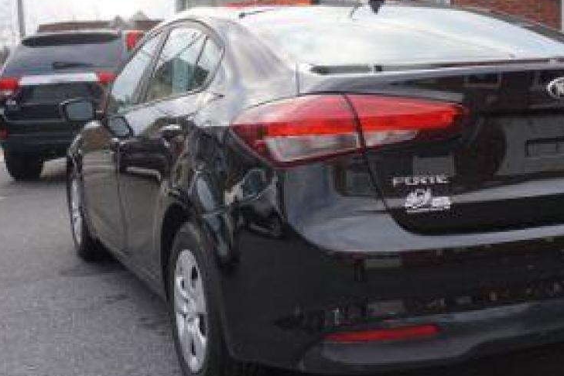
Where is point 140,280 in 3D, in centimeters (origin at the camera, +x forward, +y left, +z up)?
(485, 74, -48)

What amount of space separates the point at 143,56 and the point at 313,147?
2.31 m

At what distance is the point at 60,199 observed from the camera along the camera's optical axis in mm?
9164

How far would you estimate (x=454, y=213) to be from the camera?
2.84 meters

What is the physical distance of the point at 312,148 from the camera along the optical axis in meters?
2.84

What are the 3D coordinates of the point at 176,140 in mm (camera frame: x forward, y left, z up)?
(3715, 423, 191)

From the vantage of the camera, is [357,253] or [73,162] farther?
[73,162]

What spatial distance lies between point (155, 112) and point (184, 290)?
92cm

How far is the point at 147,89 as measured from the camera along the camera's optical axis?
4585 mm

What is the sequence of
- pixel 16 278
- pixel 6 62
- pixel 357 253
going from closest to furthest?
pixel 357 253, pixel 16 278, pixel 6 62

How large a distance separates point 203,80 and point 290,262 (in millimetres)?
1182

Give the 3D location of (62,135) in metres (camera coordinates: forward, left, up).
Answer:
(9.99, 2.36, 0.57)

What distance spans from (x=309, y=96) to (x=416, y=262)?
62 cm

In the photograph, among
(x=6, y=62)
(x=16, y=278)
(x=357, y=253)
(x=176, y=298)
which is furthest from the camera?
(x=6, y=62)

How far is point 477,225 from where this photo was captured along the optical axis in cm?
285

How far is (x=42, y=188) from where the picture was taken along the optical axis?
10072 mm

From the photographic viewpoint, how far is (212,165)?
3.29 metres

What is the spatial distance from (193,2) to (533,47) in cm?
1688

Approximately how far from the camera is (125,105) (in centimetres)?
486

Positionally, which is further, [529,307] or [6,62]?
[6,62]

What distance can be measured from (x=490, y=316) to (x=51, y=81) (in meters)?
7.94

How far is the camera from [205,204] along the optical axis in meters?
3.29

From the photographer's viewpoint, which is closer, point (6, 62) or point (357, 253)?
point (357, 253)
